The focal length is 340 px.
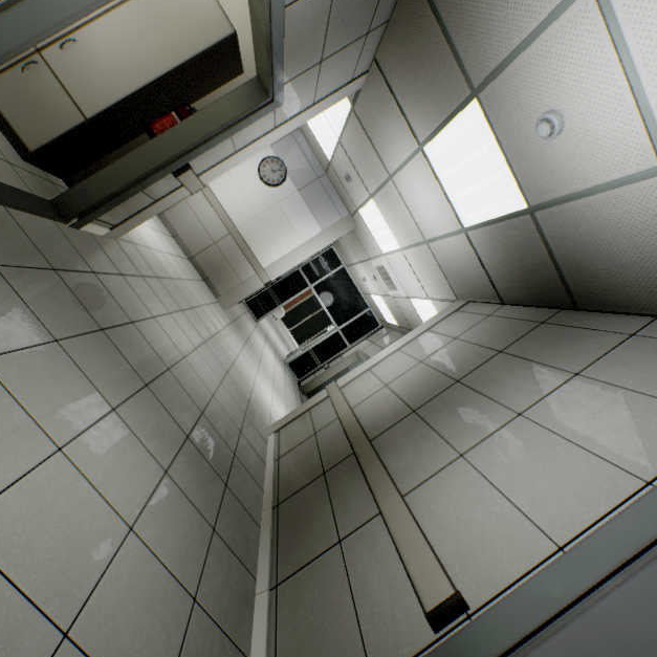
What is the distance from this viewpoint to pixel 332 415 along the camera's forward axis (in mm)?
3945

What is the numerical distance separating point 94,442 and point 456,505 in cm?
199

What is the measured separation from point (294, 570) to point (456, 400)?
1.73m

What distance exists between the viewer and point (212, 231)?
22.1 ft

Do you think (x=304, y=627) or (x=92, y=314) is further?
(x=92, y=314)

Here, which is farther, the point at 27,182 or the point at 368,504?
the point at 27,182

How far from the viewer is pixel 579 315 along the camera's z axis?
9.42ft

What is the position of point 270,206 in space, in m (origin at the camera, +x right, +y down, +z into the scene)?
(-1.17, -2.48, 6.85)

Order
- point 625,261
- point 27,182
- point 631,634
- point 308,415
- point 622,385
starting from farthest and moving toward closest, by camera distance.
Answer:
point 308,415, point 27,182, point 625,261, point 622,385, point 631,634

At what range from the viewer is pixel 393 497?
2184 millimetres

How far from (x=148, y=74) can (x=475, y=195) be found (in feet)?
10.2

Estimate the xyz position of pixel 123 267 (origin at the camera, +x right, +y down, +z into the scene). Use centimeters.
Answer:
(-210, -62, 344)

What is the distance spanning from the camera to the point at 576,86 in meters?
1.93

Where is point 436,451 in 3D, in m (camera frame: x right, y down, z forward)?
(0.78, 0.89, 2.41)

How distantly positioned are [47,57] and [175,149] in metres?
1.19

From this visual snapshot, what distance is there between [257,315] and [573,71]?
9.22 meters

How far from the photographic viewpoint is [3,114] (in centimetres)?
275

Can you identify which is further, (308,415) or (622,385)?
(308,415)

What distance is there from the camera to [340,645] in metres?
1.61

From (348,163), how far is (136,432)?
200 inches

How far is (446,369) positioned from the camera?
337 centimetres

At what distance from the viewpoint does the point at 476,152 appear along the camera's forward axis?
291cm

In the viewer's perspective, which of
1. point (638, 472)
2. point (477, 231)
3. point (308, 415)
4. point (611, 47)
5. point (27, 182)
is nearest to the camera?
point (638, 472)
